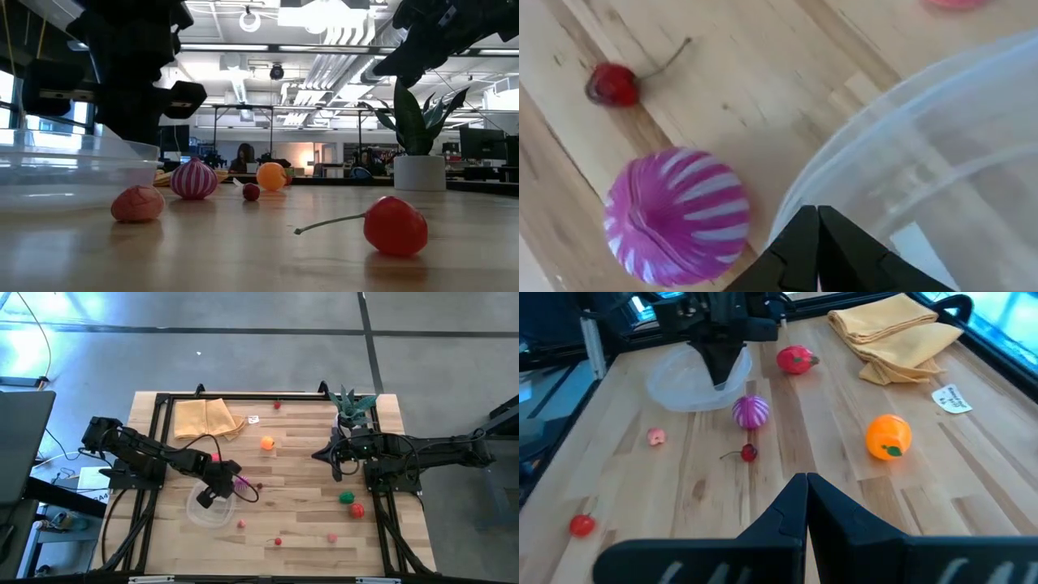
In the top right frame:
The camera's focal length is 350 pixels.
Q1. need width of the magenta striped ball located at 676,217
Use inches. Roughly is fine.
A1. Approximately 2 inches

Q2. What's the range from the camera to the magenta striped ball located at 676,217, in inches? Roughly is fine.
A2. Approximately 5 inches

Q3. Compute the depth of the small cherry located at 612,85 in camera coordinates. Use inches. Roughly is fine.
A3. Approximately 6 inches

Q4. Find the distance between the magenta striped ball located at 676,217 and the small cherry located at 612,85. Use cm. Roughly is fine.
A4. Approximately 8 centimeters

